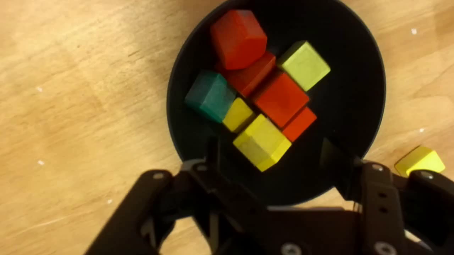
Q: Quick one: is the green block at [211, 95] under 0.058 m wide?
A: Yes.
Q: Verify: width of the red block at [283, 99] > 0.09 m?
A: No.
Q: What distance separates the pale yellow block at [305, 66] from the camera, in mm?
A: 216 mm.
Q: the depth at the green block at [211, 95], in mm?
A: 216 mm.
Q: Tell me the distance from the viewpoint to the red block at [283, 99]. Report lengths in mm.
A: 225 mm.
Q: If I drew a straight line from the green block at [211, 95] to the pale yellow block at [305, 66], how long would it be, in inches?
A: 3.2 in.
